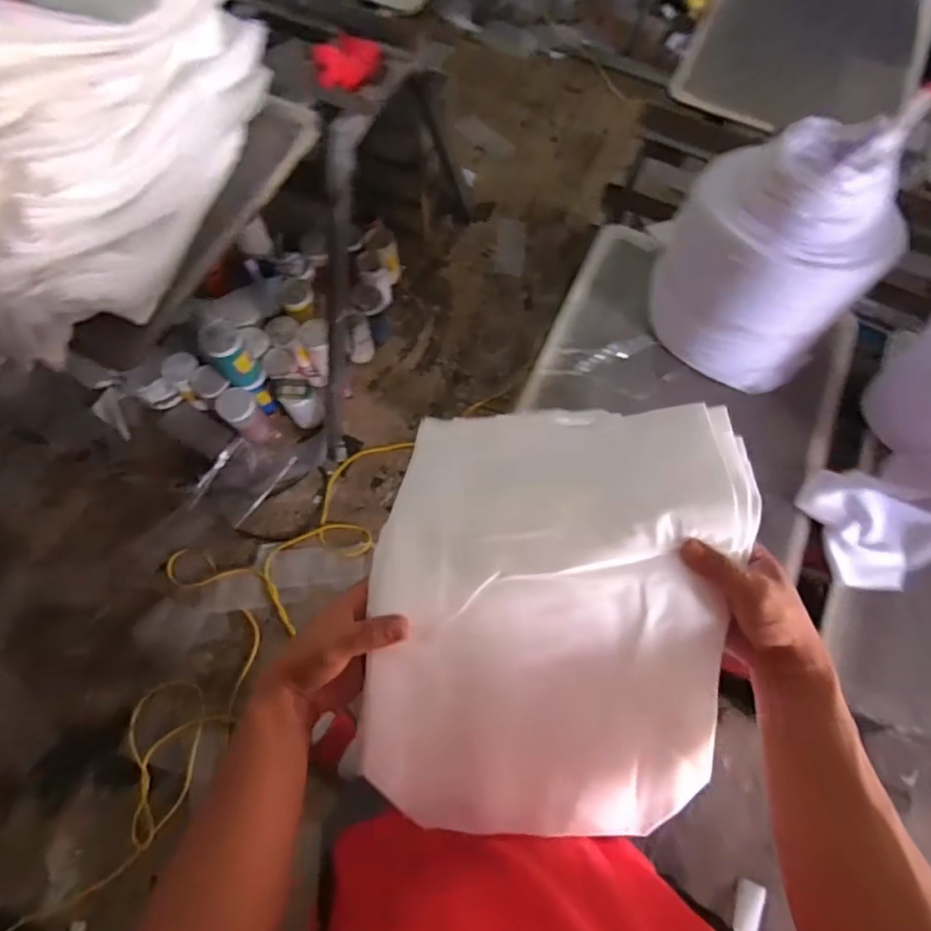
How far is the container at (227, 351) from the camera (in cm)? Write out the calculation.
Edges: (208, 324), (252, 391)
Real span ≈ 20.5 cm
Apparent span = √((252 - 208)² + (391 - 324)²) = 80 px
Focal length ≈ 520 px
Depth = focal length · real span / apparent span = 520 · 20.5 / 80 = 133.2 cm
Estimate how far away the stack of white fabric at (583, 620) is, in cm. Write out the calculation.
Edges: (559, 409), (559, 835)
Real span ≈ 38.0 cm
Apparent span = 835 - 409 = 426 px
Depth = focal length · real span / apparent span = 520 · 38.0 / 426 = 46.4 cm
